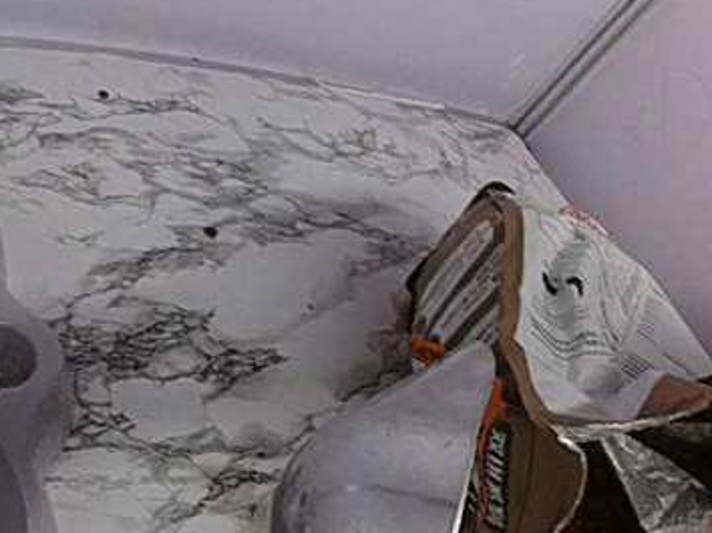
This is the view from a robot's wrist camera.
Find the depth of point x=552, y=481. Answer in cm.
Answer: Around 27.6cm.
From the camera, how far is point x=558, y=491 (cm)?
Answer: Its depth is about 27.3cm.
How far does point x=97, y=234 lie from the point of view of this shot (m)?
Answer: Roughly 0.423m.
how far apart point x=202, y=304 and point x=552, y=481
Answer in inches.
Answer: 9.9in
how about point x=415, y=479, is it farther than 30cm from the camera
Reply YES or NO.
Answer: NO
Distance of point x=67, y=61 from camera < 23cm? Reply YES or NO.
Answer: NO
